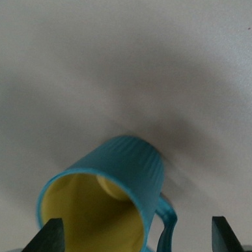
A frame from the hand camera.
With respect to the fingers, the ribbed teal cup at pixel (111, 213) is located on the left.
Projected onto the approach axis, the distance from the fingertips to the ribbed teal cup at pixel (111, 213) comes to 3.1 inches.
